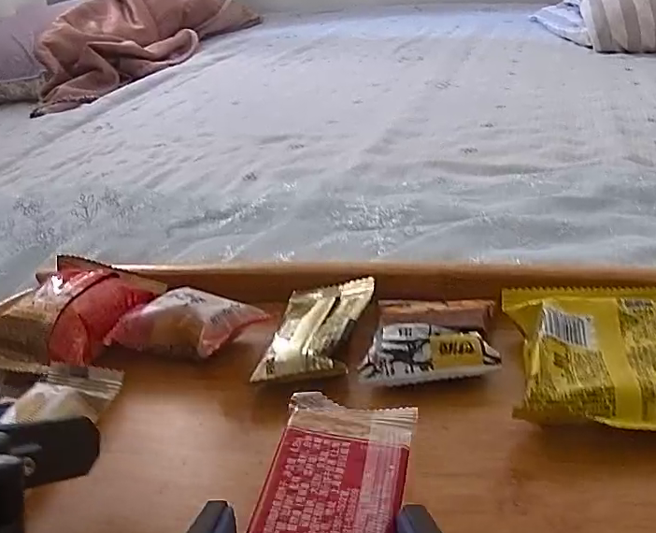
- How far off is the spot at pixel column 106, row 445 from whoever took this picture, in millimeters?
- 255 millimeters or so.
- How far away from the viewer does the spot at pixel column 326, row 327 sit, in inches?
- Approximately 11.4 inches.
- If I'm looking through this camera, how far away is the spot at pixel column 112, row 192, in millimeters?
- The depth is 440 millimeters.
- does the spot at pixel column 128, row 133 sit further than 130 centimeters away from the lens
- no
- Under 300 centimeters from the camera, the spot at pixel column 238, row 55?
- yes
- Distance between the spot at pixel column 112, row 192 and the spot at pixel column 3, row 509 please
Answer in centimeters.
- It's about 32.9 centimeters.
